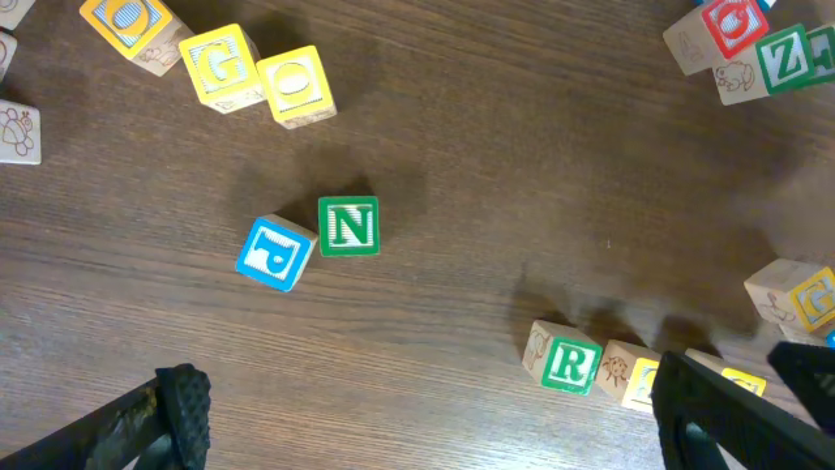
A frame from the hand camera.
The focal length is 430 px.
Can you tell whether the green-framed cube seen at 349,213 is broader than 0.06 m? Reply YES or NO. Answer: NO.
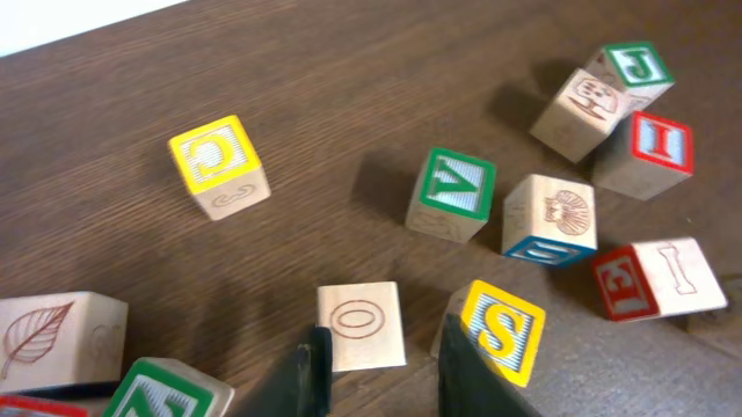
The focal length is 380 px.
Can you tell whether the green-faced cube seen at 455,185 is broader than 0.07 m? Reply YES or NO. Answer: NO.
